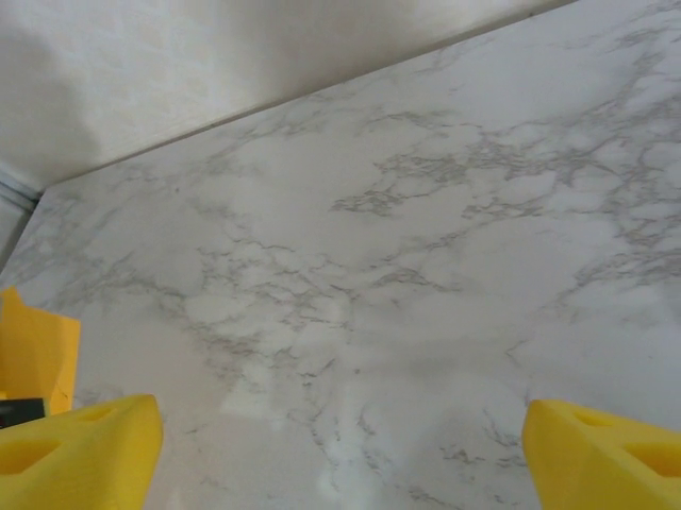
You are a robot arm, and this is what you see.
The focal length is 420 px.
Estimate the camera's range to the point at 72,194. Use m.

0.624 metres

is the camera less than 1 metre away from the point at 68,226

yes

Next, the distance between the point at 72,194 and the point at 324,107. Use m.

0.429 metres

Which has the larger depth value, the point at 337,117 or the point at 442,237?

the point at 337,117

From this vantage point, how far off is the point at 324,107? Use m.

0.446 metres

